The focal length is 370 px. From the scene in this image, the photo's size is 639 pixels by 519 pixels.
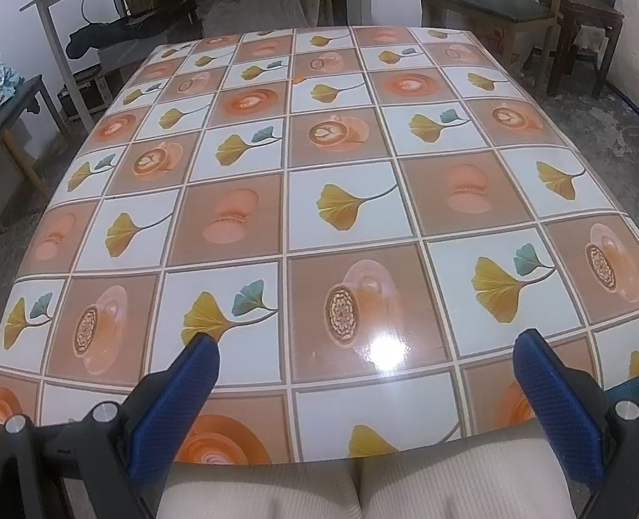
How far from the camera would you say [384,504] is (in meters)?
0.214

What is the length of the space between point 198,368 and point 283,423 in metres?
0.147

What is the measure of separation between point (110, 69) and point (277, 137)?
1.170 meters

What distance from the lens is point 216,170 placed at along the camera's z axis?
0.376 meters

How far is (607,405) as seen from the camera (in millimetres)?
59

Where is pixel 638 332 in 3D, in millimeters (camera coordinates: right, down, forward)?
(253, 66, 211)

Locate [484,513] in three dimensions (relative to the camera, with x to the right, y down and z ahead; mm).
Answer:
(99, 167, 179)

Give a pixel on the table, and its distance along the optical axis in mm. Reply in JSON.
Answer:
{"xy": [342, 211], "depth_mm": 322}

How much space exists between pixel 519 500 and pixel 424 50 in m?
0.590

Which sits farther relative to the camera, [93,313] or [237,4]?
[237,4]

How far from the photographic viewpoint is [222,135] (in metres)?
0.413

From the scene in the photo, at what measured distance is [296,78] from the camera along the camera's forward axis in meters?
0.476

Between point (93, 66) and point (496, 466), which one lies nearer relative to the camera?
point (496, 466)

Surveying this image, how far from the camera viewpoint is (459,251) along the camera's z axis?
0.923 feet

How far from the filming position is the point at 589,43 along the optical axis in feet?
3.263

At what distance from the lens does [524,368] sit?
95 millimetres

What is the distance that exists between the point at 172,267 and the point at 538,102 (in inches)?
59.25

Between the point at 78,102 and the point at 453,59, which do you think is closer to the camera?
the point at 453,59
